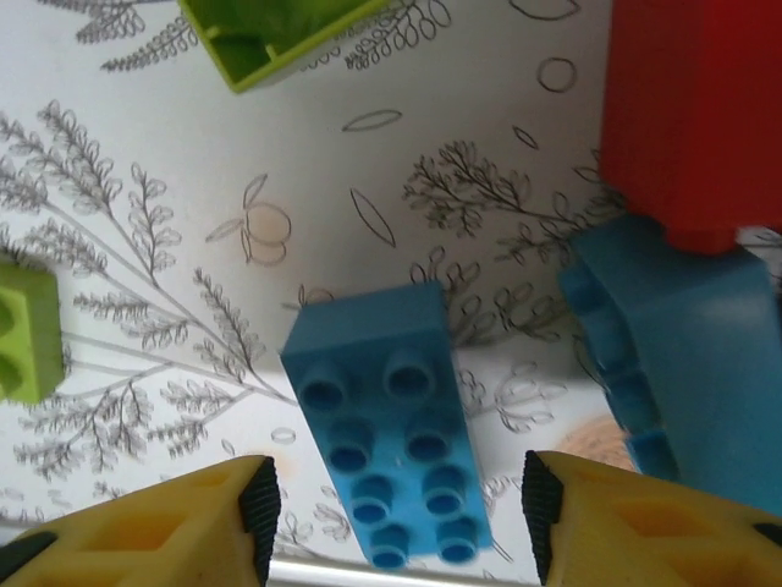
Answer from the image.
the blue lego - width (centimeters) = 3.0
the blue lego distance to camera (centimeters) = 9.3
